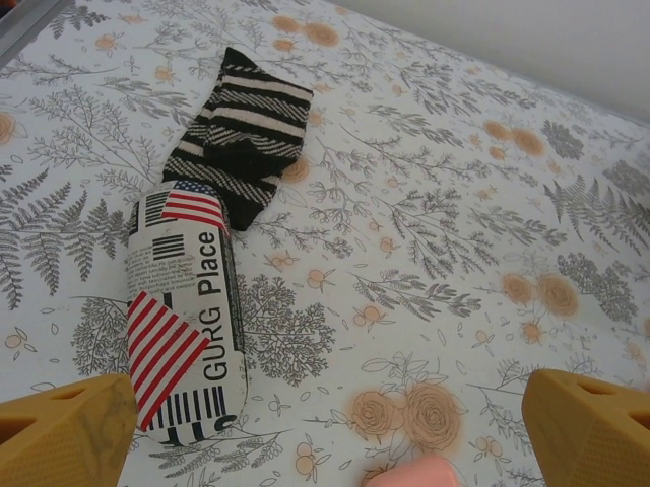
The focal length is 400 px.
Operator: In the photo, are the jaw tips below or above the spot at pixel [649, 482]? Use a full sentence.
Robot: The jaw tips appear above the spot at pixel [649, 482] in the photo.
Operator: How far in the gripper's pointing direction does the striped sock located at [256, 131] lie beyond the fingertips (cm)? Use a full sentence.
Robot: The approach-axis offset between the TCP and the striped sock located at [256, 131] is 26.9 centimeters.
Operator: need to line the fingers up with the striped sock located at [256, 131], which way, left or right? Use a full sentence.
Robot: To bring the tool in line with the striped sock located at [256, 131], nudge it left.
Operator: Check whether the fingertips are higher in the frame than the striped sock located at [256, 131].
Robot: No.
